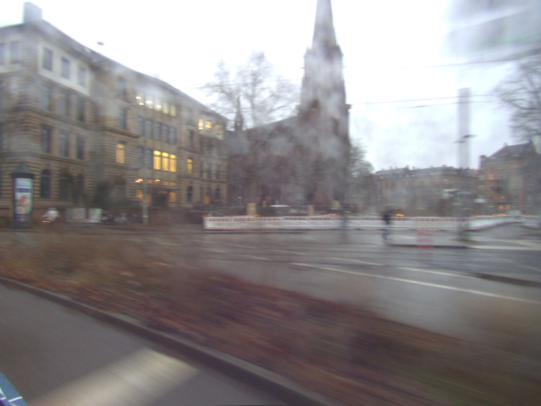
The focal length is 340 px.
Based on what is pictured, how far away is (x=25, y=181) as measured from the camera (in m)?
26.3

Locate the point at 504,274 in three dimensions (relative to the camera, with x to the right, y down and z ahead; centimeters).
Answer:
(524, 156, 784)

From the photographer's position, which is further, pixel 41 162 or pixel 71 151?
pixel 71 151

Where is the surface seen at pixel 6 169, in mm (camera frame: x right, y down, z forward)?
(-26870, -3336, 33108)

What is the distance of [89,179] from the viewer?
134 ft

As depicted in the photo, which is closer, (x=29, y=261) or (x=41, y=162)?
(x=29, y=261)

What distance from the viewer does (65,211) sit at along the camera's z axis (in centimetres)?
3520

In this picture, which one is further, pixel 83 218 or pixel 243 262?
pixel 83 218

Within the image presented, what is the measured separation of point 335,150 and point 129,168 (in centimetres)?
2978

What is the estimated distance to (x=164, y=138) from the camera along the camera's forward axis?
52.2 m

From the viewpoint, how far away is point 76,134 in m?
38.9

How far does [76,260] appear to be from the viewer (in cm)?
879

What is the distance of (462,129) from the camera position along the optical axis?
16.8 metres

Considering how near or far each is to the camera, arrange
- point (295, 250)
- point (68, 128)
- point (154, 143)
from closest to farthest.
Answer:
point (295, 250) < point (68, 128) < point (154, 143)

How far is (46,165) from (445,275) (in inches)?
1547

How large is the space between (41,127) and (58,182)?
232 inches

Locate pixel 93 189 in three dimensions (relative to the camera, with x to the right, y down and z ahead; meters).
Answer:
(-19.23, -1.38, 35.82)

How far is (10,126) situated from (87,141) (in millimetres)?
12616

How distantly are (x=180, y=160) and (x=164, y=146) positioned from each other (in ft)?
12.1

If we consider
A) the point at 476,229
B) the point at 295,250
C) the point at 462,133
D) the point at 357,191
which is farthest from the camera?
the point at 357,191

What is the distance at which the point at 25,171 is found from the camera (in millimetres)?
26502

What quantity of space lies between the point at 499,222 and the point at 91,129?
49961 millimetres

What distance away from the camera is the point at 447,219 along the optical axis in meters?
27.7
